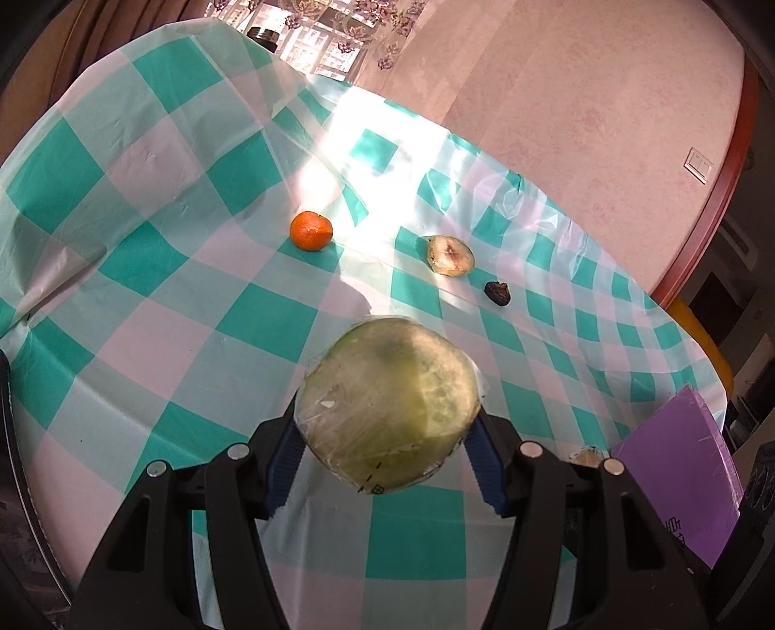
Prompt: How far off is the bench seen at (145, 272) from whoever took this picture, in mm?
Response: About 161 mm.

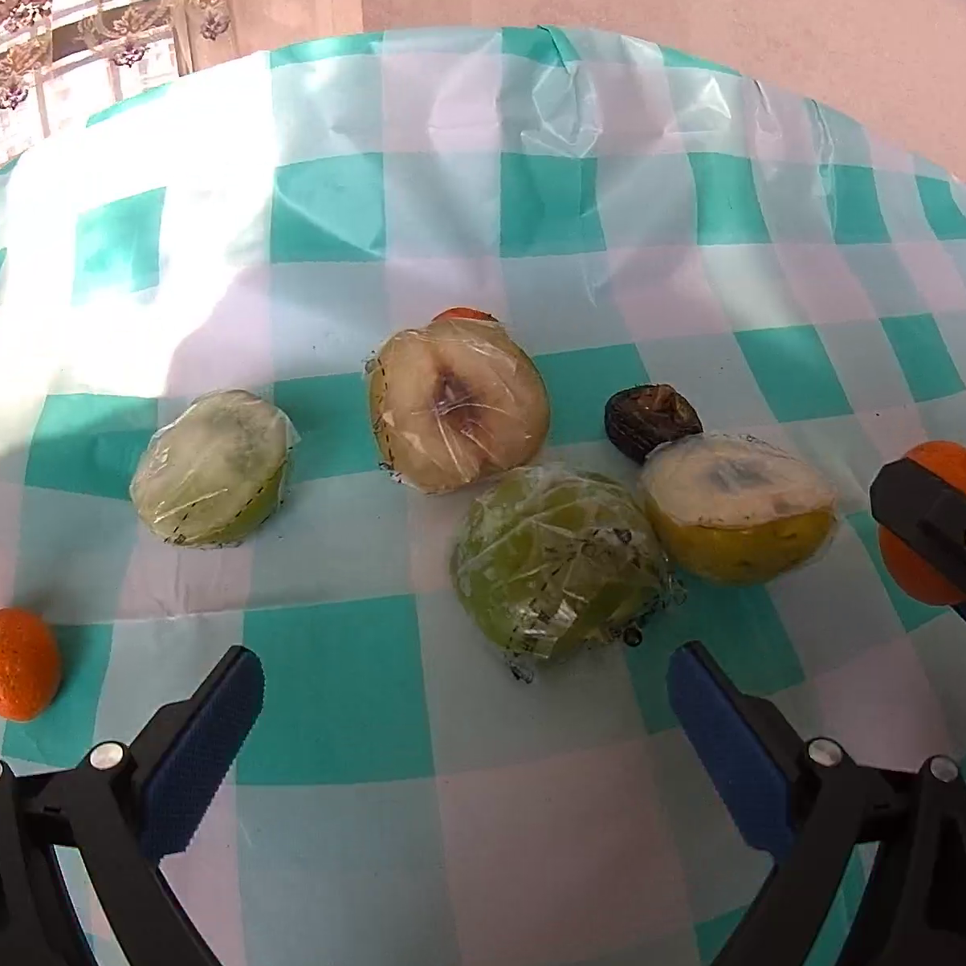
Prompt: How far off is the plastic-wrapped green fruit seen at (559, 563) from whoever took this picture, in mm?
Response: About 115 mm.

